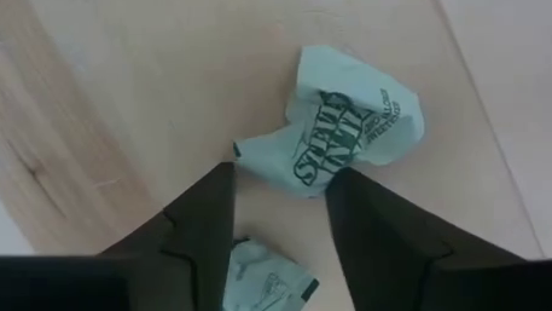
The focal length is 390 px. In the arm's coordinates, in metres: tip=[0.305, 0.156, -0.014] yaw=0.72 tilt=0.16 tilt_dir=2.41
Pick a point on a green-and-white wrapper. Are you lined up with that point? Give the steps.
Green-and-white wrapper: at (352, 136)
Going straight down, the gripper lands at: (281, 175)
Gap right in the image: about 0.018 m
Gap up in the image: about 0.012 m
Image right, in the arm's axes = (cos(yaw), sin(yaw)) = (cos(0.72), sin(0.72)) = (0.752, 0.659)
Image up, in the arm's axes = (-sin(yaw), cos(yaw)) = (-0.659, 0.752)
Move = gap right * image right + gap up * image up = 0.018 * (0.752, 0.659) + 0.012 * (-0.659, 0.752) = (0.006, 0.021) m
Goal = tip + move = (0.305, 0.156) + (0.006, 0.021) = (0.311, 0.177) m
Length of the move = sqrt(0.006^2 + 0.021^2) = 0.022 m
Lined up (within 0.02 m)? 0.022 >= 0.02, so no
